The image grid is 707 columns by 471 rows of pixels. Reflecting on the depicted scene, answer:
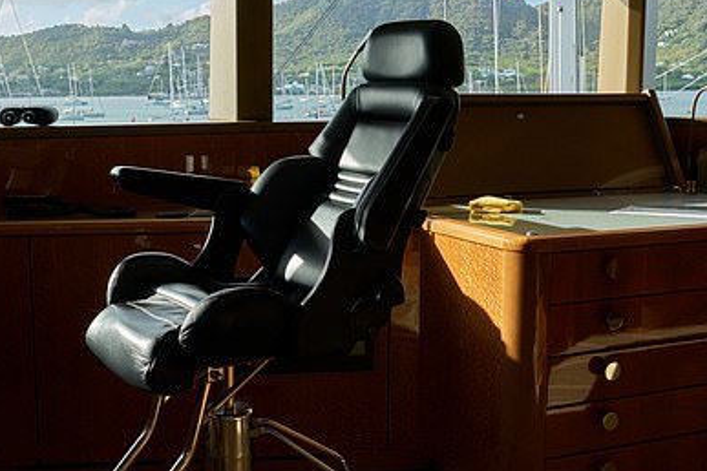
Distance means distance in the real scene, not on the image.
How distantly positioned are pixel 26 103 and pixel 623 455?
90.3 inches

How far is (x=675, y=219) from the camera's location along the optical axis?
9.71 ft

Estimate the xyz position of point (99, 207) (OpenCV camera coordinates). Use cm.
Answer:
(-83, -9, 321)

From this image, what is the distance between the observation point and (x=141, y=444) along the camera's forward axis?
6.80ft

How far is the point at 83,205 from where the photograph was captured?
3.18 meters

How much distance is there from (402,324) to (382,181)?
3.98 feet

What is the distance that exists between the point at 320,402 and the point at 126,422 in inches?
23.2

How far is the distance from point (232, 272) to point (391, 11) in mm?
1913

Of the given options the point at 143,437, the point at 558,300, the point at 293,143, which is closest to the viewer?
the point at 143,437

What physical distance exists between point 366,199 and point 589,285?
100cm

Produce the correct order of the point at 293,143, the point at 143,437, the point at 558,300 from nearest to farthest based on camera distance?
the point at 143,437 → the point at 558,300 → the point at 293,143

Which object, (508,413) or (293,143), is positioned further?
(293,143)

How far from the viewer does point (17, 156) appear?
3159 mm

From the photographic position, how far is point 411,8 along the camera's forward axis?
4055 mm

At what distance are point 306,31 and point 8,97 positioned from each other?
1.11 m

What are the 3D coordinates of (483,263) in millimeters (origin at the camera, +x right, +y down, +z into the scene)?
(364, 80, 2796)

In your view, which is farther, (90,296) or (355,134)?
(90,296)

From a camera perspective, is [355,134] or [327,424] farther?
[327,424]

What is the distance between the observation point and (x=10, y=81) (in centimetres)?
344

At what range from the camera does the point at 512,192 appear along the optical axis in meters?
3.55

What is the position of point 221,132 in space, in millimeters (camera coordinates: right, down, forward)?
(-449, -352, 3364)

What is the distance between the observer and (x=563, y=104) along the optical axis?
3730mm

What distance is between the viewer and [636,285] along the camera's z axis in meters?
2.77
